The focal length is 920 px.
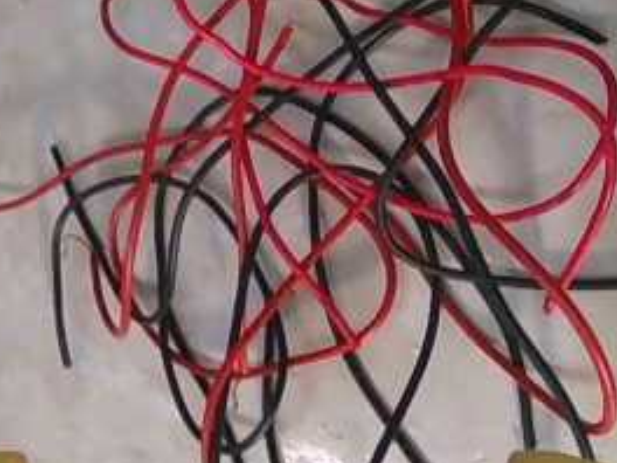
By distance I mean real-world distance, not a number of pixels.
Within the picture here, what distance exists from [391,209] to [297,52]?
0.208 feet

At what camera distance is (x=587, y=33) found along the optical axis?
26.2 centimetres

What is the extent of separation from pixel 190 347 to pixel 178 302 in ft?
0.054

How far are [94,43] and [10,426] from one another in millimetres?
162

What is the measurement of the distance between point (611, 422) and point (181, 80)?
18.5cm

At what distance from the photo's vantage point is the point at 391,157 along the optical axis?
0.967 ft

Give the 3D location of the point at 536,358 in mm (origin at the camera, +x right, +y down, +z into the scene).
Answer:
(64, 36, 269)

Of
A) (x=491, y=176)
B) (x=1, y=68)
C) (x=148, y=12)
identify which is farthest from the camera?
(x=1, y=68)

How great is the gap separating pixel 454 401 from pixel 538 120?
0.290 feet

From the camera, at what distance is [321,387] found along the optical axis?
310 mm

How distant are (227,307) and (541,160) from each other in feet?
0.396

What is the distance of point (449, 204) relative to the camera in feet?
0.902

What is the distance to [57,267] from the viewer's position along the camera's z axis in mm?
358

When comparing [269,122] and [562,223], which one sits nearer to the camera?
[562,223]

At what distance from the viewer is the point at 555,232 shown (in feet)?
0.889

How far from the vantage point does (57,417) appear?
14.56 inches

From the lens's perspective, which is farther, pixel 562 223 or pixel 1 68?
pixel 1 68

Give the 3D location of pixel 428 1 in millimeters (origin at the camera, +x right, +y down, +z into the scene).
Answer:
(38, -73, 288)

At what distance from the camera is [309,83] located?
277 mm

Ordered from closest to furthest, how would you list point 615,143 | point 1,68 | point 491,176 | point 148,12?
1. point 615,143
2. point 491,176
3. point 148,12
4. point 1,68

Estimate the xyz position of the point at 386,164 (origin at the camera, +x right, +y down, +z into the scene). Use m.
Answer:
(0.025, -0.022, 0.293)

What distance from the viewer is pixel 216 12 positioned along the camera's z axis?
1.055ft

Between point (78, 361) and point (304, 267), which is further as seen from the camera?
point (78, 361)
